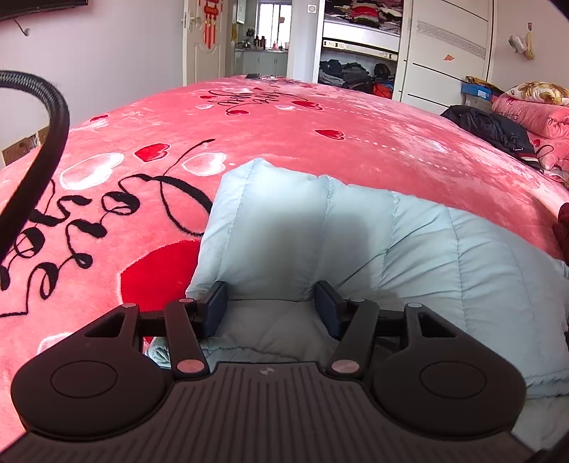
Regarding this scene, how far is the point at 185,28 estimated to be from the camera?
1.72 meters

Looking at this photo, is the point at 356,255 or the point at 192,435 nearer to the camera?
the point at 192,435

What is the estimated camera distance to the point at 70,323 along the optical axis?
113mm

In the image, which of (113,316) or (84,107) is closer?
(113,316)

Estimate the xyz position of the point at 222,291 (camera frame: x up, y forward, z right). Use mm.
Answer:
(-30, 129, -25)

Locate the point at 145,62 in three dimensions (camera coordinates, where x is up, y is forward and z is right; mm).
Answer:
(1284, 1540, -962)

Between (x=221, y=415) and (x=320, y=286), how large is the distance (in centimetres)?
9.3

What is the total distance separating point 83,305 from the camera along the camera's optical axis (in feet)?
0.41

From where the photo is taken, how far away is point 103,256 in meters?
0.15

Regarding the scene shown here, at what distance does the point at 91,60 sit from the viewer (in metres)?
1.05

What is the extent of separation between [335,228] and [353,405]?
11.3cm

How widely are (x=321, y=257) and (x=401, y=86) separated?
91.58 inches

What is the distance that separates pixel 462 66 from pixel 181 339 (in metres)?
2.61

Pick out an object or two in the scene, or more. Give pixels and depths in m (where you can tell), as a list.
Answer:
- open white wardrobe (359, 46): 1.749 m
- pink heart-printed plush blanket (285, 142)
- pale blue quilted padded coat (356, 242): 0.147 m

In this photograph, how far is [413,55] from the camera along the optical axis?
1.59 metres

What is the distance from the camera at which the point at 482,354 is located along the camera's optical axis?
51mm

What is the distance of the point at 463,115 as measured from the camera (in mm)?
908

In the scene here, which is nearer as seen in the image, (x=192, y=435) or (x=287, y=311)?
(x=192, y=435)
